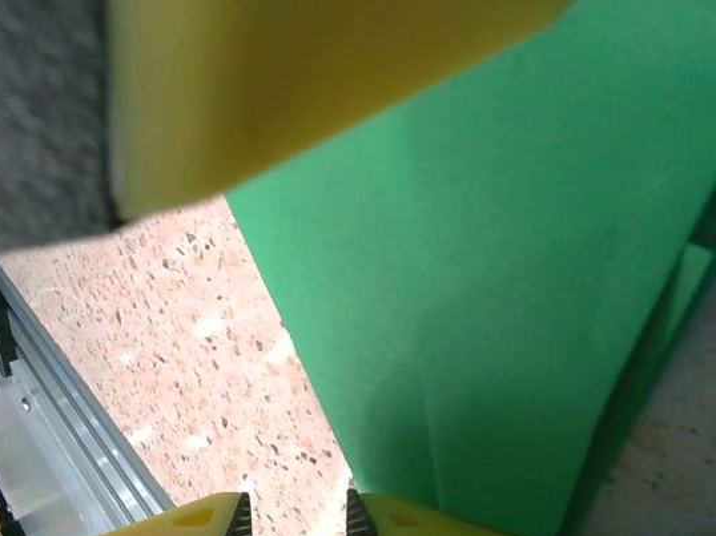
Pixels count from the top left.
the green sheet @ 466,258 side-to-side offset from the gripper axis:
right 2.1 cm
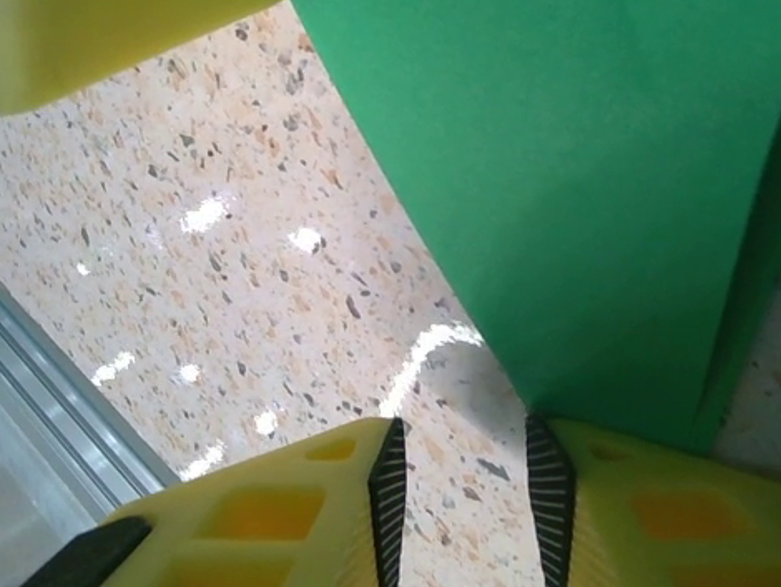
the green sheet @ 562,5 side-to-side offset from the gripper axis:
right 0.9 cm
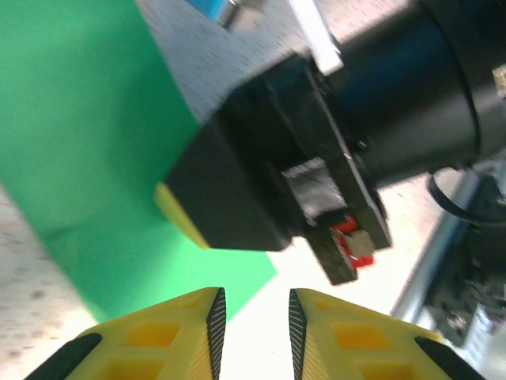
the green sheet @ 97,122 side-to-side offset from the gripper axis:
left 7.8 cm
